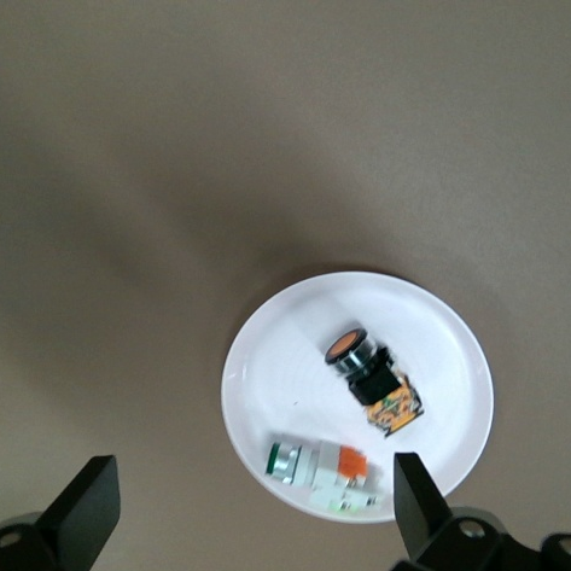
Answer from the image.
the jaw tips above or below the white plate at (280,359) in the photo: below
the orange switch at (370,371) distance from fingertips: 155 mm
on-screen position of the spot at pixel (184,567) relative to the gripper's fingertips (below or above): below
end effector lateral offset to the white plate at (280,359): 8 mm to the right
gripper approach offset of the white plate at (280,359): 170 mm
